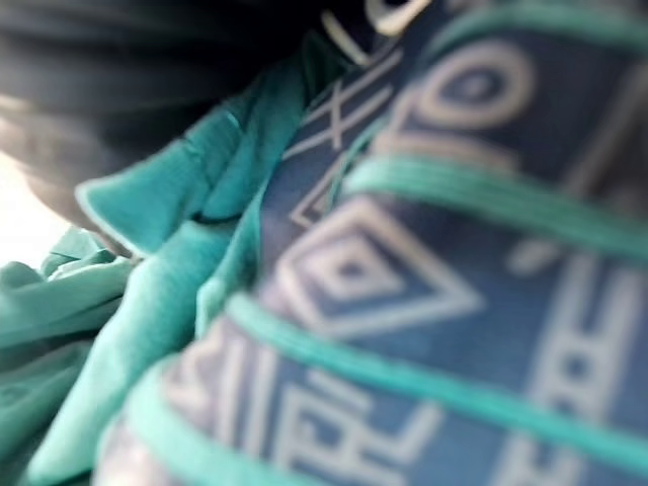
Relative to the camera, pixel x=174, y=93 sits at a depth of 6.3 cm.
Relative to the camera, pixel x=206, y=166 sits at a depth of 6.5 cm.
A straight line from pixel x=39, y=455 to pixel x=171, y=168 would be 6.3 cm long.
